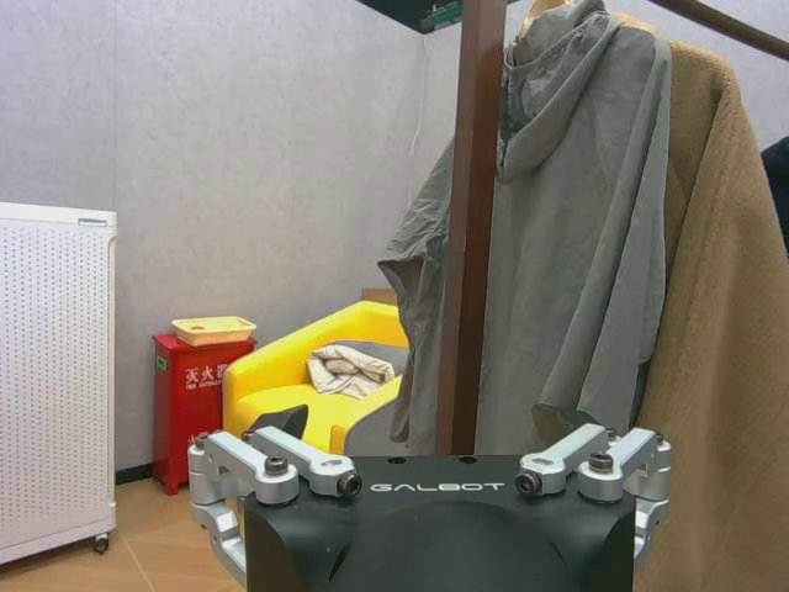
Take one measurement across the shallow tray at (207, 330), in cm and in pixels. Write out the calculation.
Actual span ≈ 30.2 cm
Endpoints: (176, 333), (255, 327)
Apparent span = √((255 - 176)² + (333 - 327)²) = 79 px
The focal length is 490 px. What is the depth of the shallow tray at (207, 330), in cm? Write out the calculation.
Distance = focal length × actual span / apparent span = 490 × 30.2 / 79 = 187.3 cm
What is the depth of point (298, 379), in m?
2.058
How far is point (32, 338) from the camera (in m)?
1.334
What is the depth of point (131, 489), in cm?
185.9
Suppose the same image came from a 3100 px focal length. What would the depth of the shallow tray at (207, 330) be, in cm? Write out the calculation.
Distance = focal length × actual span / apparent span = 3100 × 30.2 / 79 = 1185.1 cm
